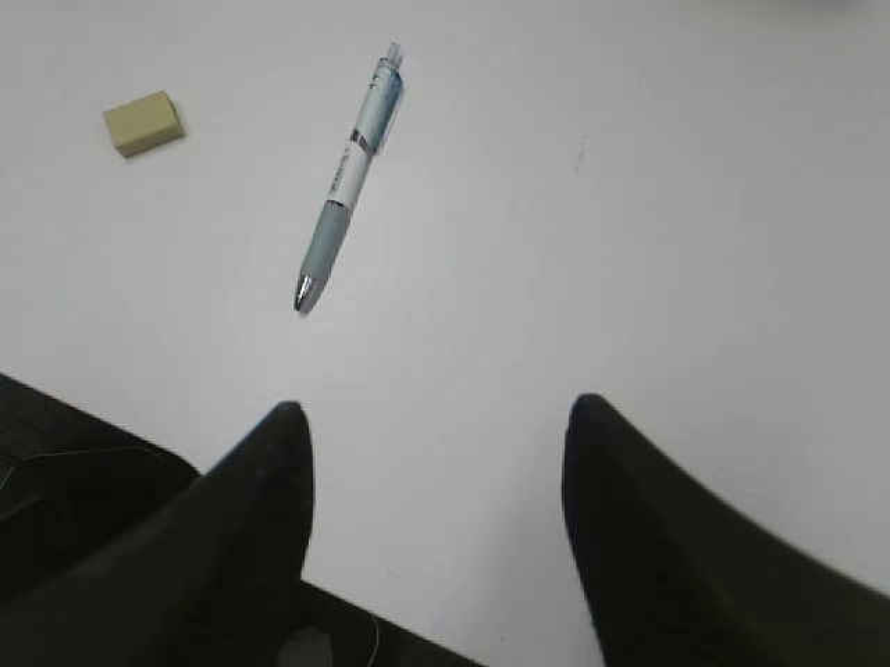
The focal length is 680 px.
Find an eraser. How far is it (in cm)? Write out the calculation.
Location: (143, 124)
Edge pixels: (109, 137), (177, 111)
Apparent span = sqrt((177 - 109)^2 + (137 - 111)^2) = 73 px
Real span: about 3.4 cm
Distance = focal length * real span / apparent span = 680 * 3.4 / 73 = 31.7 cm
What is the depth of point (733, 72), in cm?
34.9
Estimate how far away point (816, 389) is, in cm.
30.6
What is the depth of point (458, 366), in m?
0.31
